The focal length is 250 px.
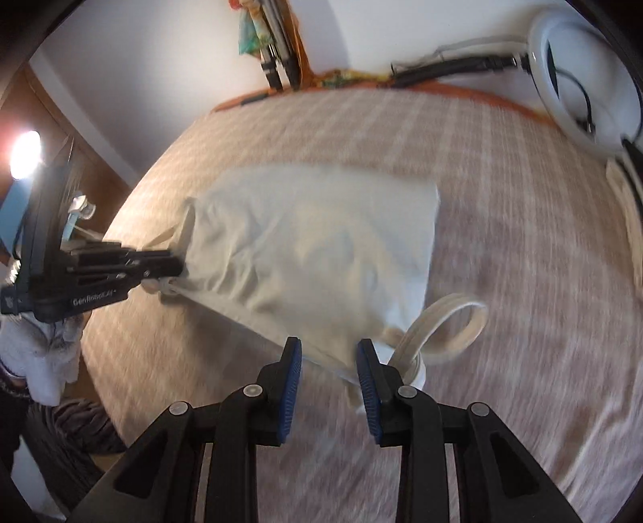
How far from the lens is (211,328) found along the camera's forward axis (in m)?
0.178

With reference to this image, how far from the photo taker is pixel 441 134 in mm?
213

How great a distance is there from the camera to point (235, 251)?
0.548 ft

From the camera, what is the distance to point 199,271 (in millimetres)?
178

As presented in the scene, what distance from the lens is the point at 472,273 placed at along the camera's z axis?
5.69 inches

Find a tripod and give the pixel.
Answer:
(277, 52)

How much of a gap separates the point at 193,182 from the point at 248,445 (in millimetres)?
350

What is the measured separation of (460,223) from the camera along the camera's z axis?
0.163 meters

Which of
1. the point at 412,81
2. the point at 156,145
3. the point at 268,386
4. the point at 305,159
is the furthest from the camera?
the point at 156,145

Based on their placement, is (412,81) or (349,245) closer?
(349,245)

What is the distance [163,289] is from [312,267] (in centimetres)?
15.5

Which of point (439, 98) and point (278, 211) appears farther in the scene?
point (439, 98)

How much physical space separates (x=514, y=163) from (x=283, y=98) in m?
0.392

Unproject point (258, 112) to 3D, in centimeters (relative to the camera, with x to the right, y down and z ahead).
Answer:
(-11.9, -29.6, 35.9)

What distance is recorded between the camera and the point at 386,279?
12.6cm

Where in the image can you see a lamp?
(24, 157)

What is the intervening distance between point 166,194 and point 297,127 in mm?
232

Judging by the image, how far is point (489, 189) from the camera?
0.169 m

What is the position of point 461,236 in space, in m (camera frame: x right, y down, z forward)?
(0.102, -0.029, 0.158)
